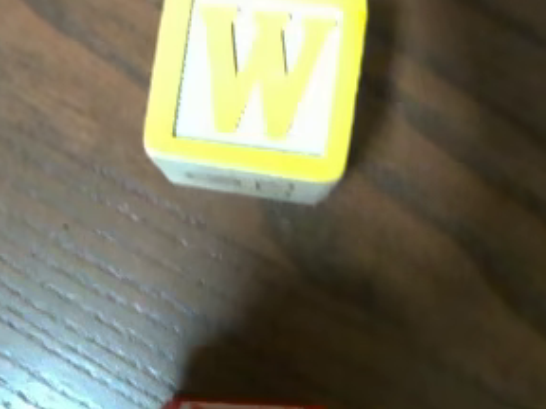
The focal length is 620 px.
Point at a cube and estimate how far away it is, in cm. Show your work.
Pixel: (260, 36)
Opposite edges: (155, 67), (355, 97)
Size in pixels = sqrt((355 - 155)^2 + (97 - 67)^2) = 202 px
Real size ≈ 2.9 cm
Distance from the camera = focal length * real size / size in pixels = 620 * 2.9 / 202 = 8.9 cm
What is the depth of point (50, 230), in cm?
12.1
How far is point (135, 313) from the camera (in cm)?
12.0
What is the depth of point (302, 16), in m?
0.09
